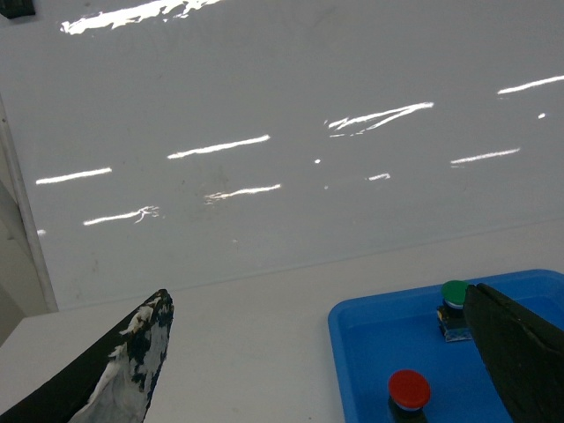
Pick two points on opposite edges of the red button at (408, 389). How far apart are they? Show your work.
Actual size ≈ 3.8 cm
Opposite edges: (389, 389), (430, 389)
Size in pixels = 430 - 389 = 41 px
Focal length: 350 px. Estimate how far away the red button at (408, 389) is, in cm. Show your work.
Distance = focal length · actual size / size in pixels = 350 · 3.8 / 41 = 32.4 cm
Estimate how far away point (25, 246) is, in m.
0.65
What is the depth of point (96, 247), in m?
0.65
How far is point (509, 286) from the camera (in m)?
0.48
